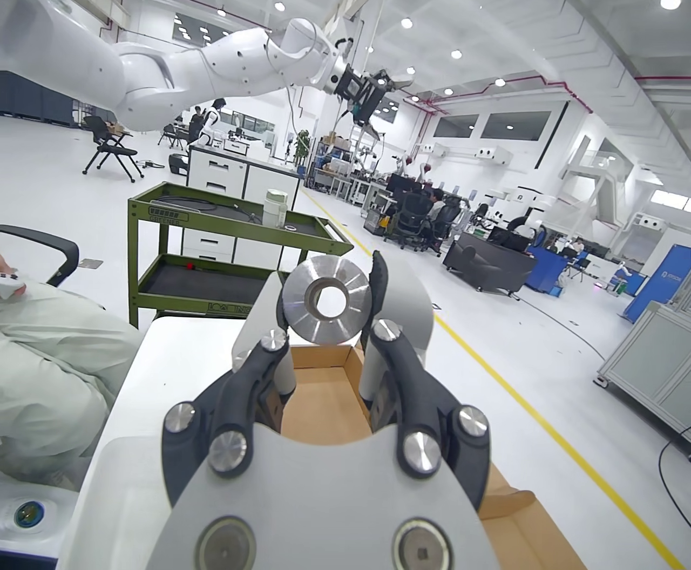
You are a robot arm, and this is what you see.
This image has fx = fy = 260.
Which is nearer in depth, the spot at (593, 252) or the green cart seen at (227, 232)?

The green cart seen at (227, 232)

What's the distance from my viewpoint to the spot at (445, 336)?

2.11 m

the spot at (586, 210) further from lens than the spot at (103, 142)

Yes

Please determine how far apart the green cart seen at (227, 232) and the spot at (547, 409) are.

2.20 m

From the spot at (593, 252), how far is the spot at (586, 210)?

1.09 m

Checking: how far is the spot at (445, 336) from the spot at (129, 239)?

2.11 m

